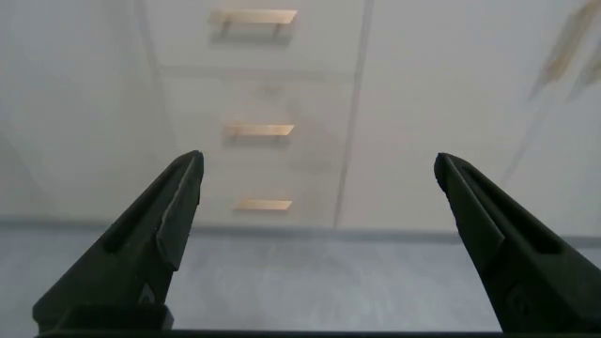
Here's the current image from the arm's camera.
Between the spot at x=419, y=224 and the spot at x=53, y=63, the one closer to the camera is the spot at x=53, y=63.
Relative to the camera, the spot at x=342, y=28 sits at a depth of 57 cm.
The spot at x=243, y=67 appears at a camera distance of 61 cm.
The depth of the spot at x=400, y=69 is 62 cm.
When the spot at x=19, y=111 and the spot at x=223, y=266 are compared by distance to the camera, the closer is the spot at x=19, y=111.
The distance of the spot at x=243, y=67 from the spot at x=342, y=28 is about 20 cm.
